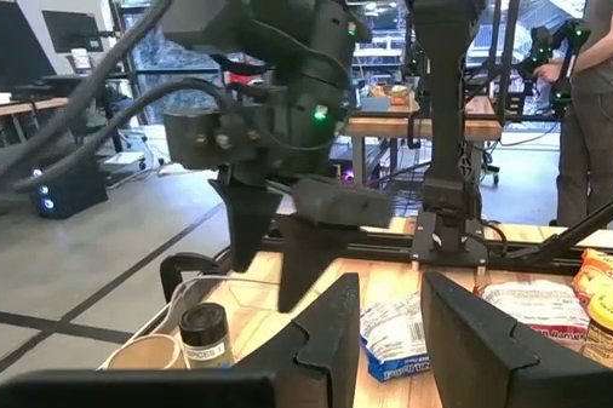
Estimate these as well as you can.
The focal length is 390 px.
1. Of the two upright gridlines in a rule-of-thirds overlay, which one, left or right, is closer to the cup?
left
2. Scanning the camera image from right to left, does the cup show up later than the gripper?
yes
